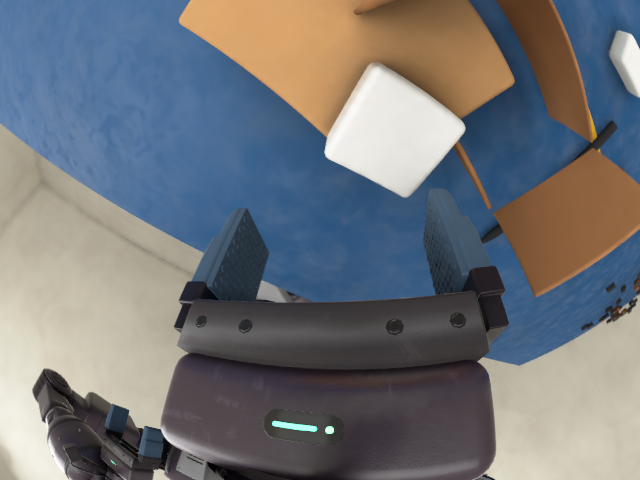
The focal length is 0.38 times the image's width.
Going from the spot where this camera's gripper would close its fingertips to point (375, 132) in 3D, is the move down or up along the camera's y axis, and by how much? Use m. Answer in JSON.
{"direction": "up", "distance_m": 0.037}

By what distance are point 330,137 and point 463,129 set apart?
61 millimetres

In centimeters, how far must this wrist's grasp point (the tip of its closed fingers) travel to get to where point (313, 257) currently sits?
17.9

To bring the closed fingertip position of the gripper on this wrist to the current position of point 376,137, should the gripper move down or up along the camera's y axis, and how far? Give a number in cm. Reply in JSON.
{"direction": "up", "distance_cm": 3.5}

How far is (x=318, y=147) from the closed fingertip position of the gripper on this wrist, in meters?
0.10

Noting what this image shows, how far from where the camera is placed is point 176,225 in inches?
11.40

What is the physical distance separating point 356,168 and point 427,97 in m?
0.05

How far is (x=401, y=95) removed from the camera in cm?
8.0

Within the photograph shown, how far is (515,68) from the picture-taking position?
114 millimetres

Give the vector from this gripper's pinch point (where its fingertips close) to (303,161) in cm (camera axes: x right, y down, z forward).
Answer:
(-2.5, -6.2, 7.9)

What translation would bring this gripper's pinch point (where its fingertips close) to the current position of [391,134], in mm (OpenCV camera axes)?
(20, -36, -38)

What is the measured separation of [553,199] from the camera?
0.334ft

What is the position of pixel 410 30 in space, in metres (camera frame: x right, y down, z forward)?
(0.041, -0.095, 0.075)

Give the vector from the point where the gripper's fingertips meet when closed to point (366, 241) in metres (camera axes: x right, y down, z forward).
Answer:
(0.043, 0.010, 0.145)

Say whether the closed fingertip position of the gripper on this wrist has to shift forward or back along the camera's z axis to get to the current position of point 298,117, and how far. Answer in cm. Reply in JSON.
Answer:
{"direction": "forward", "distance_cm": 4.9}

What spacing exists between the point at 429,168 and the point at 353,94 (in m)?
0.05

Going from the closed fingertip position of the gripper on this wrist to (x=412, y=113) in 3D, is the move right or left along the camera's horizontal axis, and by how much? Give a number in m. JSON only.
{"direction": "right", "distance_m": 0.028}

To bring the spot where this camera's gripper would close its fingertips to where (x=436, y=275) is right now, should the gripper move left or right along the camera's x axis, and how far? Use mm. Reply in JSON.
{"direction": "right", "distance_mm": 44}

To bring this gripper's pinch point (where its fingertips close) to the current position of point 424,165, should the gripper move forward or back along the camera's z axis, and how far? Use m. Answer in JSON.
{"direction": "back", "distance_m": 0.029}

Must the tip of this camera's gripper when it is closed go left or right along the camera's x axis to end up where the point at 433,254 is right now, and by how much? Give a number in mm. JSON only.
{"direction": "right", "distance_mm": 45}
